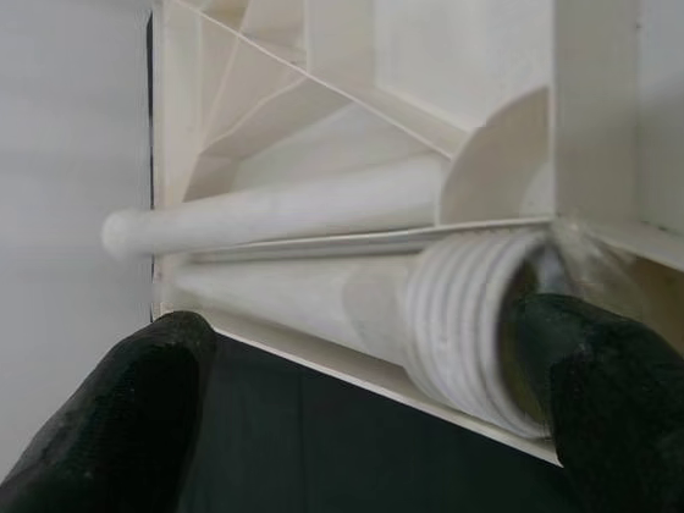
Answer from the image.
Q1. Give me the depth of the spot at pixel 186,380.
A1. 83 millimeters

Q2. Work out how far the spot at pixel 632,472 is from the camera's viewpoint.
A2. 63 millimeters

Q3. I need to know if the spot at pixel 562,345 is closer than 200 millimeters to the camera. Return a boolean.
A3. true

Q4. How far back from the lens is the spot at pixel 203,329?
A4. 97 millimeters

